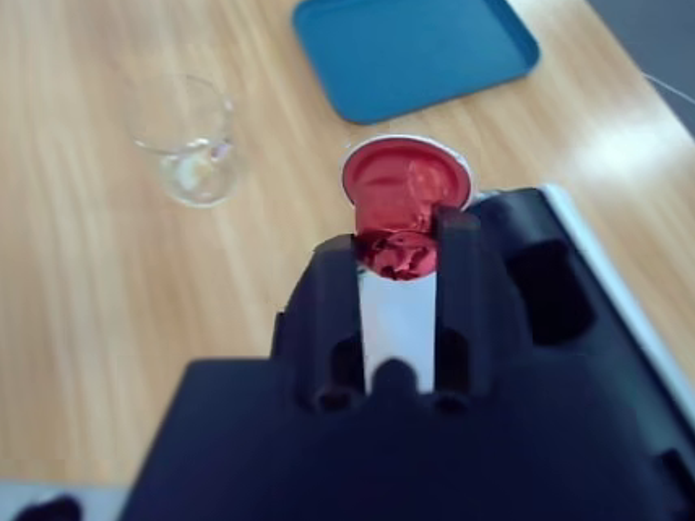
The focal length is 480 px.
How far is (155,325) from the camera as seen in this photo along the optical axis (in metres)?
0.377

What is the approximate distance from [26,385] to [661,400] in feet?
1.275

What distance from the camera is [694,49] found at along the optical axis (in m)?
1.520

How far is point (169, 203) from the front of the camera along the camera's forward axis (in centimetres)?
41.8

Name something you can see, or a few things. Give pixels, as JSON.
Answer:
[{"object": "small red foil coffee capsule", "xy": [405, 198]}]

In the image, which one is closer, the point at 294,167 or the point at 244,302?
the point at 244,302

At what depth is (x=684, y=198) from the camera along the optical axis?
43.6 cm

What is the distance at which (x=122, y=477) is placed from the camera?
337 mm

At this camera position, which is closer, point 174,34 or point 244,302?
point 244,302

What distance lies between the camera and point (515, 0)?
0.527 meters

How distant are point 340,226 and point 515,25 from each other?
1.016 ft

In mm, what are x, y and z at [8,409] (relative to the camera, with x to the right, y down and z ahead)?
(-231, 102, 351)

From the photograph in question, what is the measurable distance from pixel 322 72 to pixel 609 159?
295 mm

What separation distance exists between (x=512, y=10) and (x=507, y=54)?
0.058 metres

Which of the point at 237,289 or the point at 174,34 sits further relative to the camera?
the point at 174,34

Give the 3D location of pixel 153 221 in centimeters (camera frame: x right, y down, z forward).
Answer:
(-15.8, -3.2, 41.1)

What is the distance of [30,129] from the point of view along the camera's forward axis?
0.441 metres

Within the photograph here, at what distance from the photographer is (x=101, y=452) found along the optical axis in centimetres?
34.3
